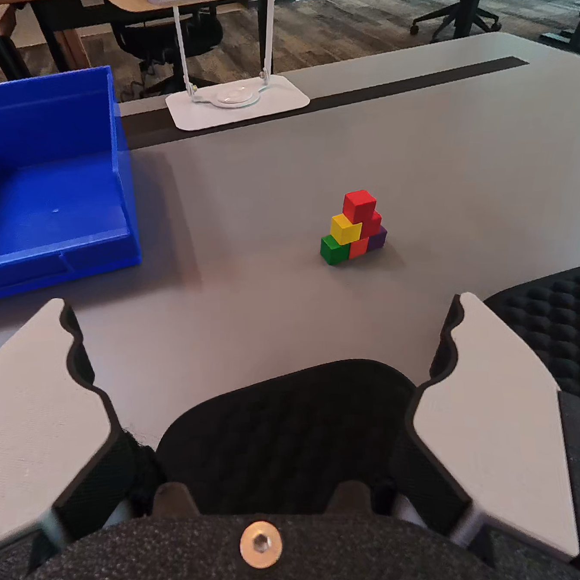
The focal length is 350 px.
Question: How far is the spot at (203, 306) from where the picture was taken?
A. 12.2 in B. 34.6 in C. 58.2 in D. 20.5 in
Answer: A.

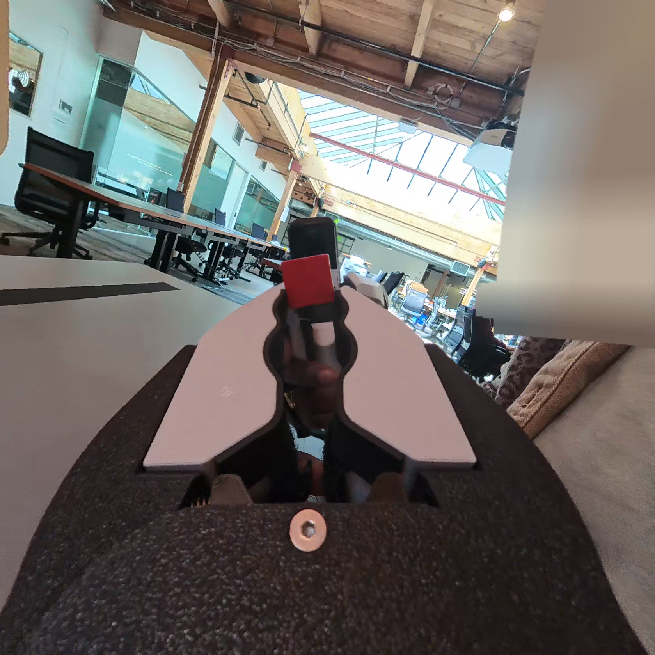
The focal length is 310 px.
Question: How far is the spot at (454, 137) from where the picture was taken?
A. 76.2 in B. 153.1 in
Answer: B.

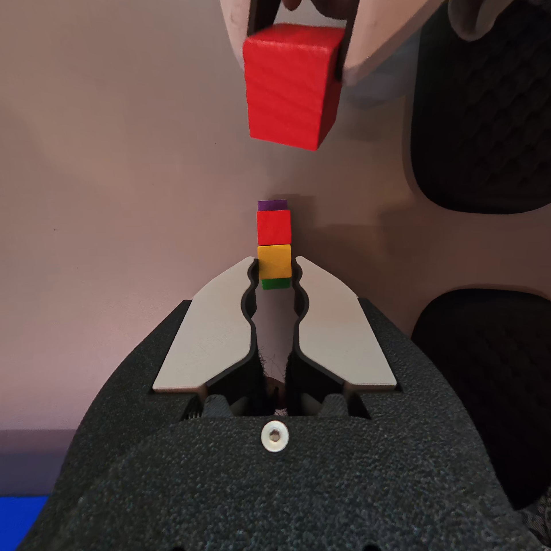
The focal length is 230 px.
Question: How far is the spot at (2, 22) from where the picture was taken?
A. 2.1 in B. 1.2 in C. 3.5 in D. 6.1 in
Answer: D.

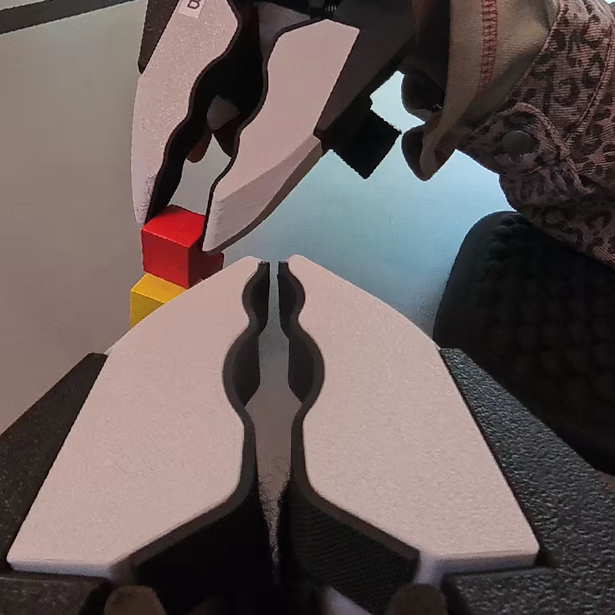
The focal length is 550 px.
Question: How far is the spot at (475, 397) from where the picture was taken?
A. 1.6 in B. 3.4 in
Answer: B.

